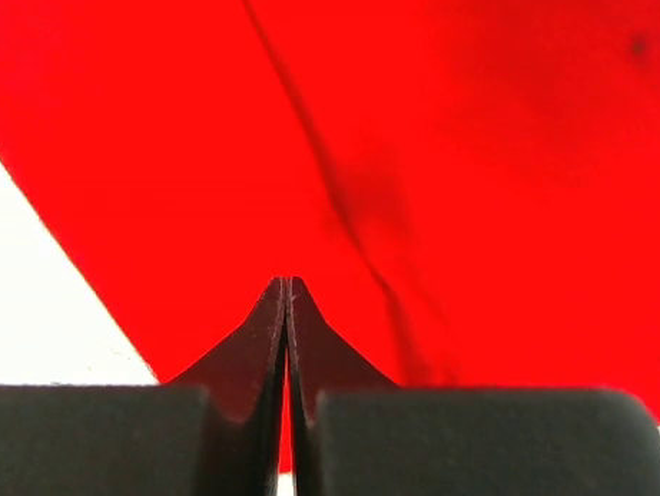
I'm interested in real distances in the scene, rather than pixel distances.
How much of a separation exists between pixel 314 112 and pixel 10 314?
0.172 meters

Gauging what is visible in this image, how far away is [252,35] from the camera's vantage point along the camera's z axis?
6.26 inches

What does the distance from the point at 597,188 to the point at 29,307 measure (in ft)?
0.732

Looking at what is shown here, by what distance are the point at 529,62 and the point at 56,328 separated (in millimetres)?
213

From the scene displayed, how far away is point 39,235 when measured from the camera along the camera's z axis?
0.213m

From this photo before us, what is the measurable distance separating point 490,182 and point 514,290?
36 mm

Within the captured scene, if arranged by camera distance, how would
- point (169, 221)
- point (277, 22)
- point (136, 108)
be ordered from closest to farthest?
point (277, 22) → point (136, 108) → point (169, 221)

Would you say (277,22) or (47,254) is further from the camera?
(47,254)

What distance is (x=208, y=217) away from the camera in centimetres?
19.6

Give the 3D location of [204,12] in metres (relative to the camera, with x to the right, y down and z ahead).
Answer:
(-0.037, -0.069, 0.158)

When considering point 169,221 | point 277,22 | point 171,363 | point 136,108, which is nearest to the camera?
point 277,22

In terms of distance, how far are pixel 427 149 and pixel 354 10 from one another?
4.5cm

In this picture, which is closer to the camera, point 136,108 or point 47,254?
point 136,108

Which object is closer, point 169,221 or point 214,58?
point 214,58

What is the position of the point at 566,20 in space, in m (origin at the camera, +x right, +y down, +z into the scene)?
(0.059, -0.057, 0.142)

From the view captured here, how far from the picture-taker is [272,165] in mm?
180

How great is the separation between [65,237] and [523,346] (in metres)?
0.170

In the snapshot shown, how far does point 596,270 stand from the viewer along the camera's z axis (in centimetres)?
17.1

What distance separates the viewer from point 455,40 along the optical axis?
0.150 meters

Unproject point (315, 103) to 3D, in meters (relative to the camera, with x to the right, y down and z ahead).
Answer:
(-0.004, -0.043, 0.167)

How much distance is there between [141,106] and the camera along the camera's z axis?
17.9 centimetres

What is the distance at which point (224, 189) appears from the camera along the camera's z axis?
189mm

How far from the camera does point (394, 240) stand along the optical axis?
7.23 inches
